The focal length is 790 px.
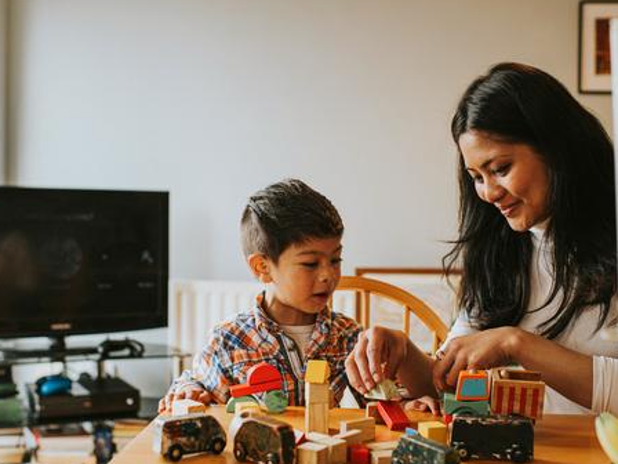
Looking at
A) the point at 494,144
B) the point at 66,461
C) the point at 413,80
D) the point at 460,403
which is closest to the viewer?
the point at 460,403

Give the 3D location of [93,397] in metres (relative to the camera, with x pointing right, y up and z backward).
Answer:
(-0.68, -0.52, -2.47)

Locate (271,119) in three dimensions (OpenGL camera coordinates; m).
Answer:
(-0.15, 0.44, -3.09)

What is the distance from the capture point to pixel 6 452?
8.49 feet

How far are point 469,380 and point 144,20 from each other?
2.46 meters

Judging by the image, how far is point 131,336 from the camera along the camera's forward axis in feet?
10.3

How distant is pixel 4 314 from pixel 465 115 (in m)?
1.72

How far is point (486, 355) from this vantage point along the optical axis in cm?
113

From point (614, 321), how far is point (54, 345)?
1.89 metres

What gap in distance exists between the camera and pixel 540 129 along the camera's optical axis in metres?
1.41

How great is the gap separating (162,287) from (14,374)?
2.75ft

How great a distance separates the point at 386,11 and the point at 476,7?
339mm

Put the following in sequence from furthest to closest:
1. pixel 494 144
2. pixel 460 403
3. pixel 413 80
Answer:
pixel 413 80 → pixel 494 144 → pixel 460 403

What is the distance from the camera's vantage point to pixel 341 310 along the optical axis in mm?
2963

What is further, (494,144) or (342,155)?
(342,155)

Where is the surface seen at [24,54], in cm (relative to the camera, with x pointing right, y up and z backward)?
(-113, 70, -312)

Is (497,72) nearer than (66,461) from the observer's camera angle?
Yes

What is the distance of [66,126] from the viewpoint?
313 cm

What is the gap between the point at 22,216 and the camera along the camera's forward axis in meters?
2.54

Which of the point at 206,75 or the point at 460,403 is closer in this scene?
the point at 460,403

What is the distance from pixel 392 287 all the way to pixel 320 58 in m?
1.51

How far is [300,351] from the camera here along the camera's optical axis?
1.62 metres

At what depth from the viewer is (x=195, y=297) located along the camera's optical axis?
2954mm
